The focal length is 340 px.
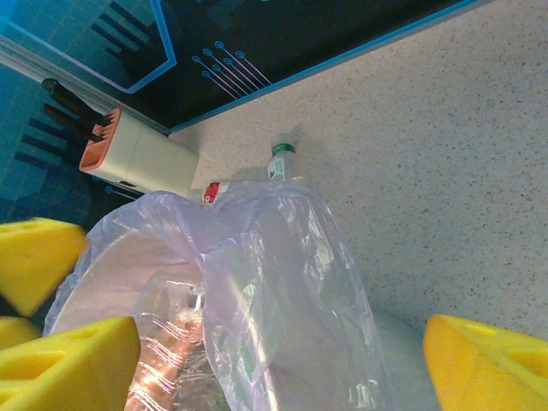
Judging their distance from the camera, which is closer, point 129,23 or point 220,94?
point 129,23

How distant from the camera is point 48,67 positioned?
777 mm

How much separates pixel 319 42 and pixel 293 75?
92mm

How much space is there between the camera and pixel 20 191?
2.416 feet

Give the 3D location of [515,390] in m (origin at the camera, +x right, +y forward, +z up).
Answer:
(0.043, 0.060, -0.033)

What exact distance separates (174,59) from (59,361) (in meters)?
0.74

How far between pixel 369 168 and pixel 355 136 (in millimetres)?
63

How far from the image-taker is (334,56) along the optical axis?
606mm

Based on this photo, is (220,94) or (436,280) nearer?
(436,280)

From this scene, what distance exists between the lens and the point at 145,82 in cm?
78.9

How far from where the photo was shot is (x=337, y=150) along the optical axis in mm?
525

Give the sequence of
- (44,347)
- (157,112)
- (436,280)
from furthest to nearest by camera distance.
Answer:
(157,112)
(436,280)
(44,347)

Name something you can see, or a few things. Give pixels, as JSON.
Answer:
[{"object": "bag", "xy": [283, 282]}]

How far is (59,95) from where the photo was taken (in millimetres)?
595

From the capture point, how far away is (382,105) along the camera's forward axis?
0.49 metres

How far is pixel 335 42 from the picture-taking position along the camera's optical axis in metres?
0.59

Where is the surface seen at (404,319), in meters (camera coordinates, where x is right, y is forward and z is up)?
(0.146, 0.378, -0.126)

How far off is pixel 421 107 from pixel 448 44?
0.10 metres
